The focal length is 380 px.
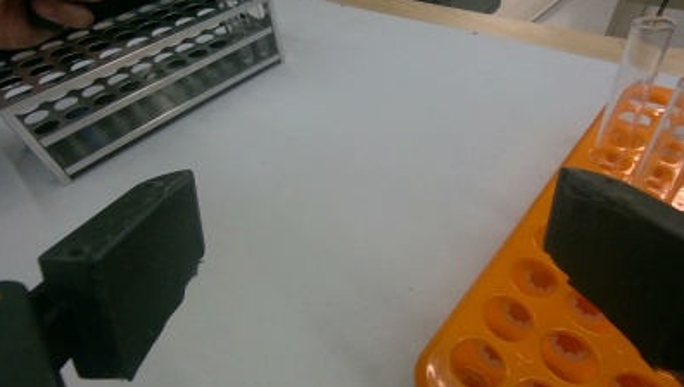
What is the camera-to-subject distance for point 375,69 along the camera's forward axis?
381 mm

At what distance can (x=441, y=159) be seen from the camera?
10.95 inches

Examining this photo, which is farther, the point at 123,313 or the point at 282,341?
the point at 282,341

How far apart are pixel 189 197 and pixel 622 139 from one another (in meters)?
0.210

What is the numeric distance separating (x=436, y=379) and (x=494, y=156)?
188 mm

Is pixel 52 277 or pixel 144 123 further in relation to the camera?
pixel 144 123

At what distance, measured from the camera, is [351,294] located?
21.0cm

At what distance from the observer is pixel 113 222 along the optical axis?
2.70 inches

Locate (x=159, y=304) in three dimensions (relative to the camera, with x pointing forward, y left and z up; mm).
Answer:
(75, 36, -22)

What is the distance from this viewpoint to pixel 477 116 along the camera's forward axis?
30.9 centimetres

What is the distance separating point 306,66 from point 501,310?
0.331 meters

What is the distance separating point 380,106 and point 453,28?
0.568ft

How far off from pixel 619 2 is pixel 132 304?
5.442 ft

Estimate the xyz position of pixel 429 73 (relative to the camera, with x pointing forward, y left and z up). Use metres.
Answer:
(0.366, -0.086, 0.118)

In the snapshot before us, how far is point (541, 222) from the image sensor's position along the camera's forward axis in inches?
6.72

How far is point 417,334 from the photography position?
19.0 cm

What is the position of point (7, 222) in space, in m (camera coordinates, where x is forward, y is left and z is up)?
(0.286, 0.253, -0.022)

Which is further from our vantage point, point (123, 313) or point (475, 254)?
point (475, 254)

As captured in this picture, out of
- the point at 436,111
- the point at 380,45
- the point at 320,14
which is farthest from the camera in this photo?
the point at 320,14

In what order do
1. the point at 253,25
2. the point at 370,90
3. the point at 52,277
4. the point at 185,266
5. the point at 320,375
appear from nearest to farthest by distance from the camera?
the point at 52,277, the point at 185,266, the point at 320,375, the point at 370,90, the point at 253,25

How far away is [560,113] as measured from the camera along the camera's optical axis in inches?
11.81

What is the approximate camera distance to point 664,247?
0.062 metres

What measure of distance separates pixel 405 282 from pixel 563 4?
2458mm
